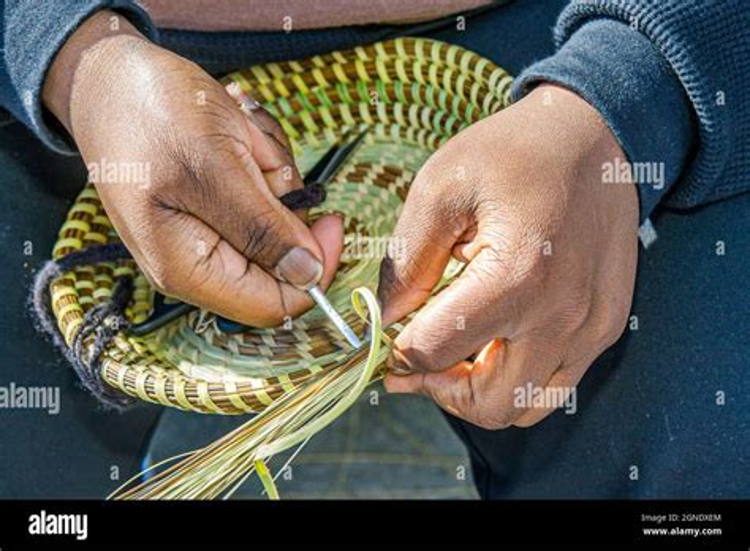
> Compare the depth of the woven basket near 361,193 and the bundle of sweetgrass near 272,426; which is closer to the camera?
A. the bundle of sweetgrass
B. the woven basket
A
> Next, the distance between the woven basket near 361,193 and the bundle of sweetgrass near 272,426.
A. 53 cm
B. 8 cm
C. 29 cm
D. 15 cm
D
